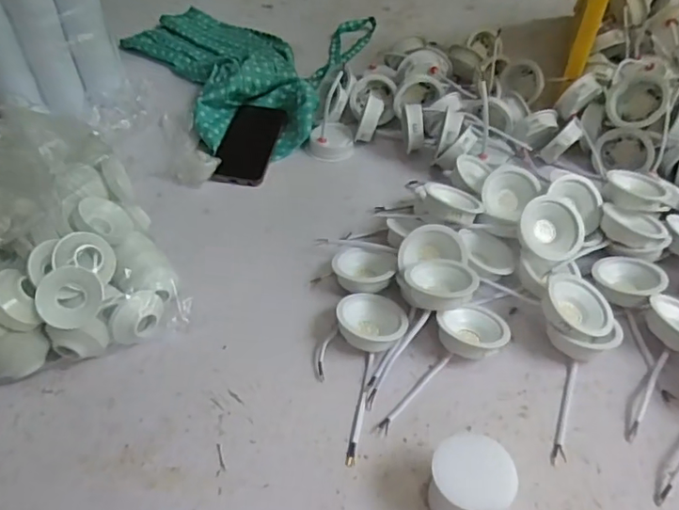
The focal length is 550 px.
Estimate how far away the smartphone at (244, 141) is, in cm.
79.5
